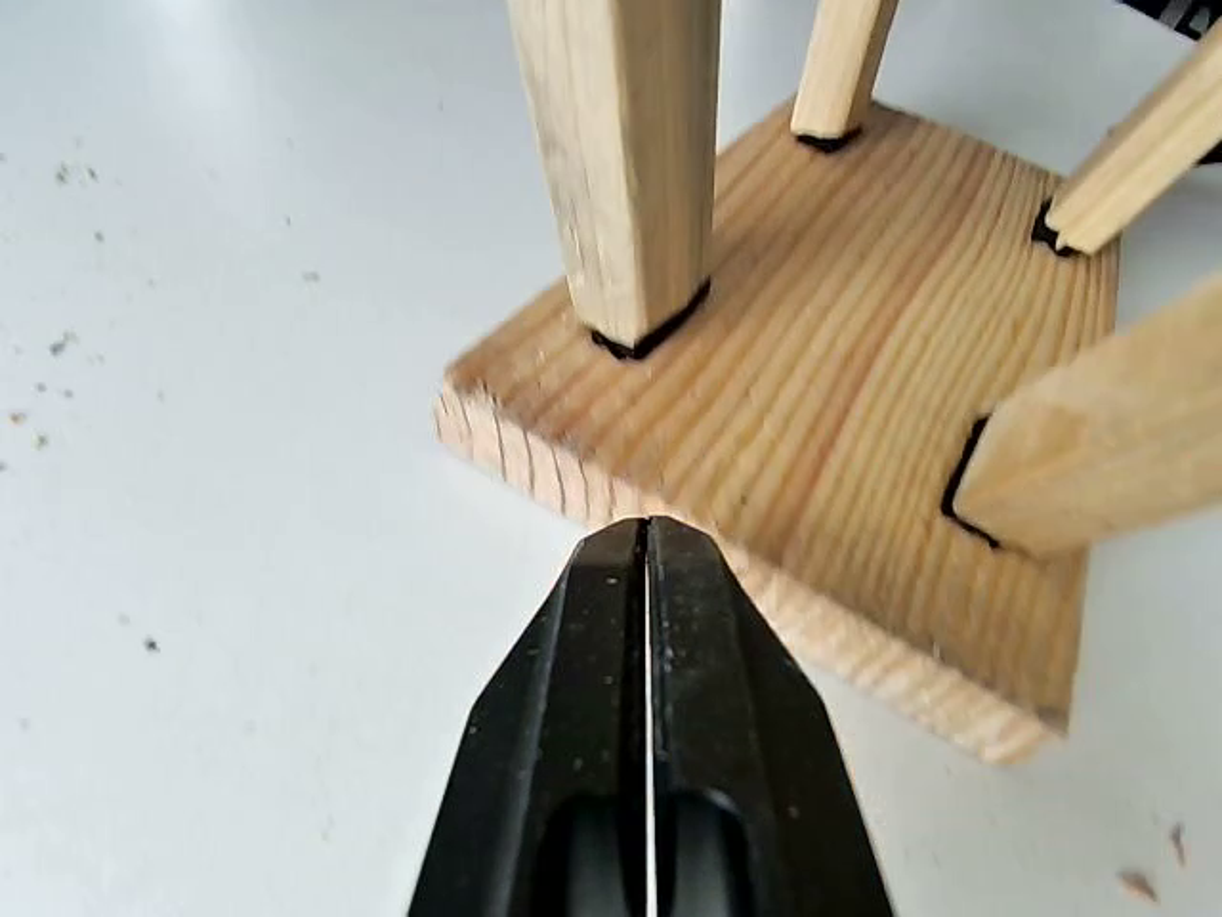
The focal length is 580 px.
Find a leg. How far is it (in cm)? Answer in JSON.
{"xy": [850, 48], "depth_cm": 18.1}
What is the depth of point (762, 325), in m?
0.16
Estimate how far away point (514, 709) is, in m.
0.06
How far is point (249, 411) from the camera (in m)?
0.13
